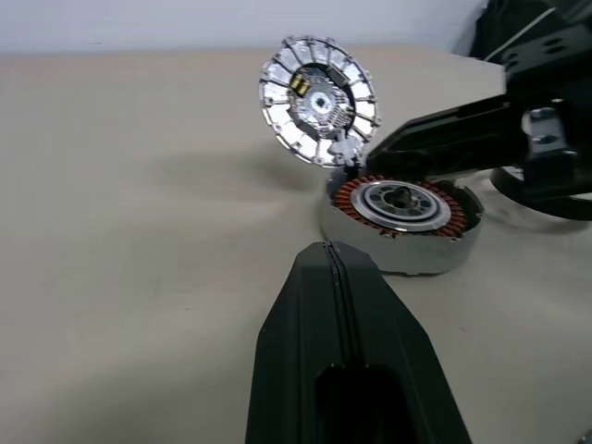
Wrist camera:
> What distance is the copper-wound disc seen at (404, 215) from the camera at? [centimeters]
Around 20 cm.
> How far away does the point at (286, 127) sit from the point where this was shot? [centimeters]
I'd say 22 cm.
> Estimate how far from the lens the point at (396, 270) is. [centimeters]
Close to 19 cm.
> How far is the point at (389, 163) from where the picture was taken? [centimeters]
That's 21 cm.
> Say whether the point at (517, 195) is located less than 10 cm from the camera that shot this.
No.
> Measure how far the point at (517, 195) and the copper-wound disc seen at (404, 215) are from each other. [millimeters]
I'd say 107 mm.
